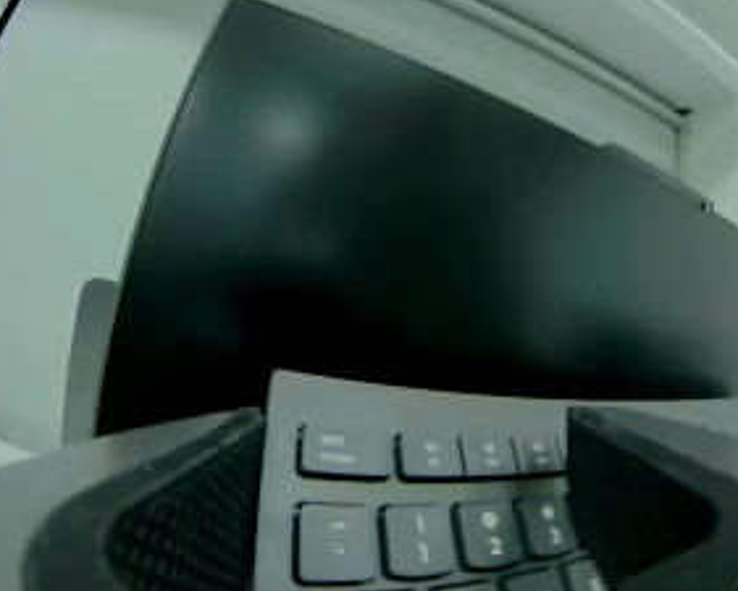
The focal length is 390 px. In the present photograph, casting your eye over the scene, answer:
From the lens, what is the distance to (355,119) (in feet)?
0.502

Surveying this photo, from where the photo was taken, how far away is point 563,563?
8.1cm

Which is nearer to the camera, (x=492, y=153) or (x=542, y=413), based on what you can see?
(x=542, y=413)

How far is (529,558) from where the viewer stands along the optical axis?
8.1 cm

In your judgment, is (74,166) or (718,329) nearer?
(718,329)

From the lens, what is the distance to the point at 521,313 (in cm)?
18.0

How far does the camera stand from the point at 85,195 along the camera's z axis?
658mm

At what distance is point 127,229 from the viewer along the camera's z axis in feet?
2.237

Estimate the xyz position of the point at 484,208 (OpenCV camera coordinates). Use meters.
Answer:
(0.052, -0.039, 0.171)

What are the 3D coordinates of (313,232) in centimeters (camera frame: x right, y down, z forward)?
(-2.1, -2.4, 15.2)

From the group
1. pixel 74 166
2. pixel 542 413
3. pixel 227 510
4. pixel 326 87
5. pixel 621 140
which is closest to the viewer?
pixel 227 510

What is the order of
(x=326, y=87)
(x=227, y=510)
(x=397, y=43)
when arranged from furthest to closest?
(x=397, y=43) > (x=326, y=87) > (x=227, y=510)

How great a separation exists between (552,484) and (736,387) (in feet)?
0.957

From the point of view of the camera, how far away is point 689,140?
35.92 inches

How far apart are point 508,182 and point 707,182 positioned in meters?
1.147

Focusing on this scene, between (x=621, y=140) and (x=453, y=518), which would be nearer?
(x=453, y=518)

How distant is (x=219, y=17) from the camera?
136mm

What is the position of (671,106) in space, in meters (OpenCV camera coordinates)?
(0.926, -0.556, 0.912)

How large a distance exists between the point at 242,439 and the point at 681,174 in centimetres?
134.5

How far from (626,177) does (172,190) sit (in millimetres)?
236

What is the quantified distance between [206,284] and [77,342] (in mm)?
393

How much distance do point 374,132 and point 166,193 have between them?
0.084 m

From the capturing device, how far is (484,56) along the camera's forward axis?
2.614ft
